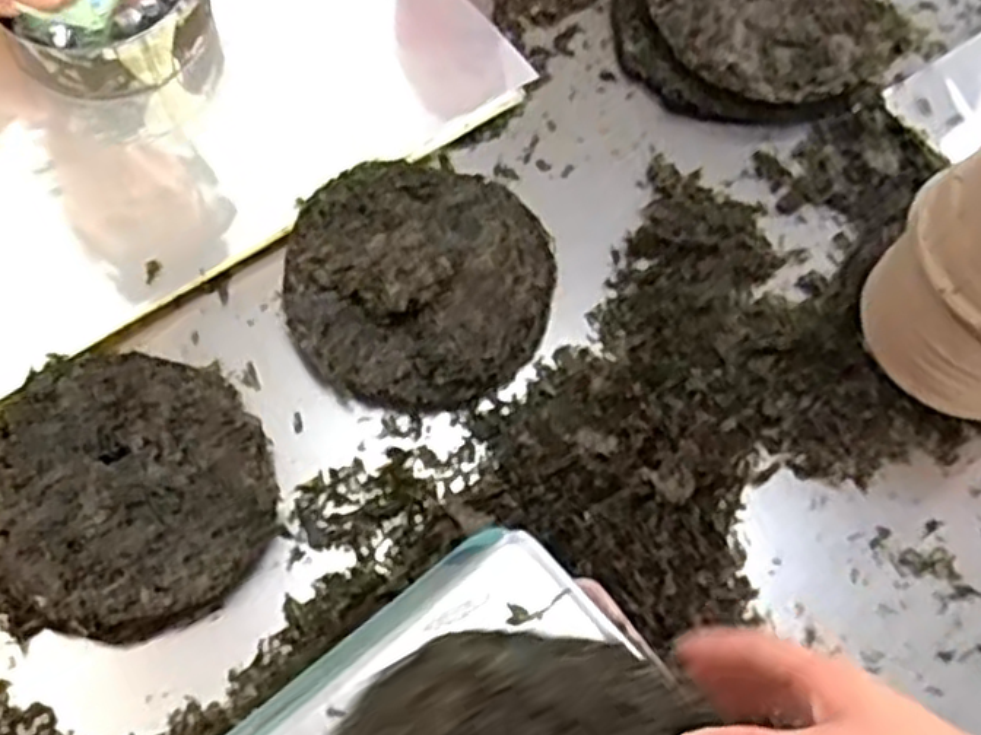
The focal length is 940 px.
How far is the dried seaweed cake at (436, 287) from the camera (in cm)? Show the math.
Opposite edges: (281, 285), (556, 285)
Real size ≈ 20.3 cm
Size in pixels = 556 − 281 = 275 px
Depth = focal length × real size / size in pixels = 940 × 20.3 / 275 = 69.4 cm
